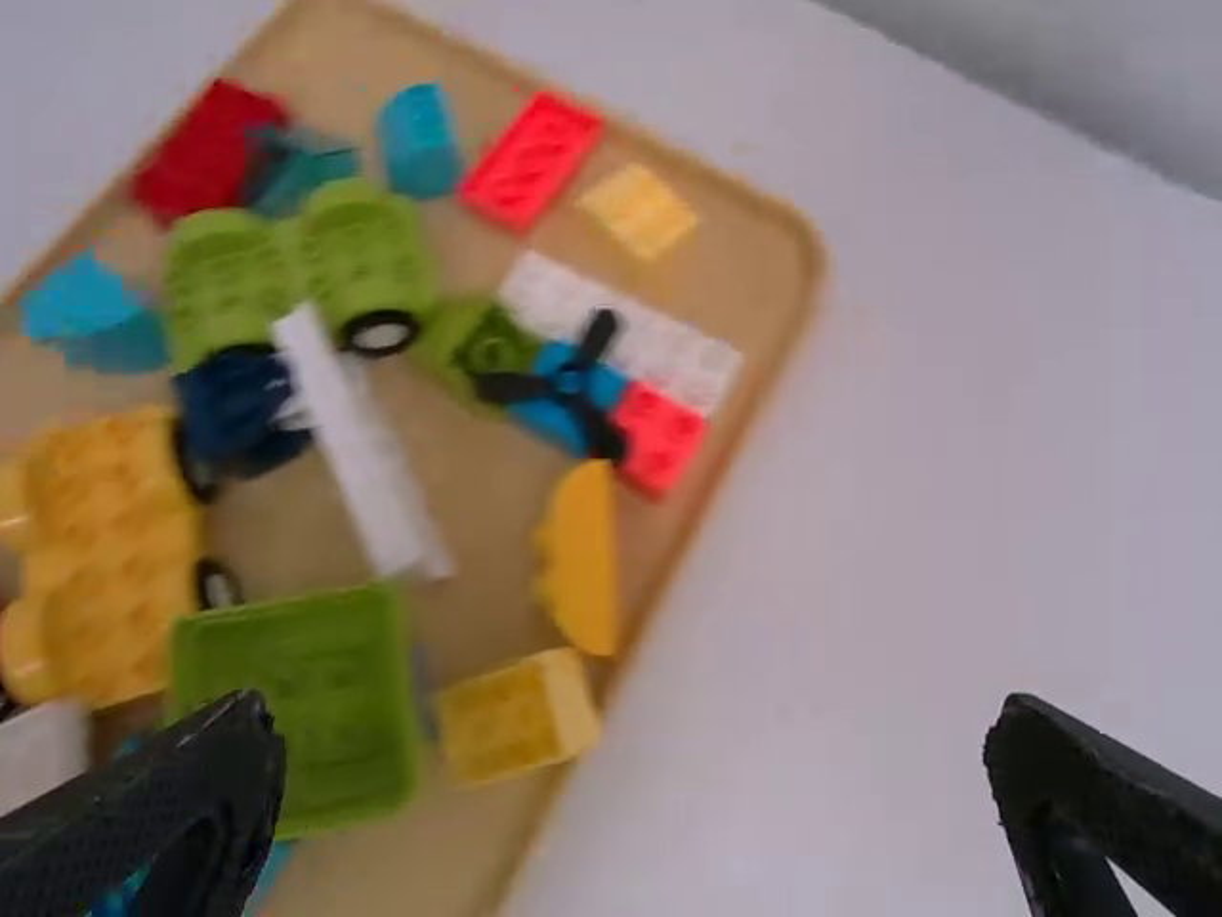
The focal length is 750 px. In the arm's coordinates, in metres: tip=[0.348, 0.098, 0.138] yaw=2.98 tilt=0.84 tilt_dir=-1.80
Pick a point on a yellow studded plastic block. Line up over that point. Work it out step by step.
Yellow studded plastic block: at (119, 553)
Going straight down, the gripper lands at: (592, 752)
Gap right in the image ≈ -0.153 m
Gap up in the image ≈ 0.059 m
Image right, in the arm's axes = (cos(yaw), sin(yaw)) = (cos(2.98), sin(2.98)) = (-0.987, 0.161)
Image up, in the arm's axes = (-sin(yaw), cos(yaw)) = (-0.161, -0.987)
Move = gap right * image right + gap up * image up = -0.153 * (-0.987, 0.161) + 0.059 * (-0.161, -0.987) = (0.142, -0.083) m
Goal = tip + move = (0.348, 0.098) + (0.142, -0.083) = (0.490, 0.015) m
Distance to move = sqrt(0.142^2 + (-0.083)^2) = 0.164 m
Lined up already (within 0.02 m)? 0.164 >= 0.02, so no
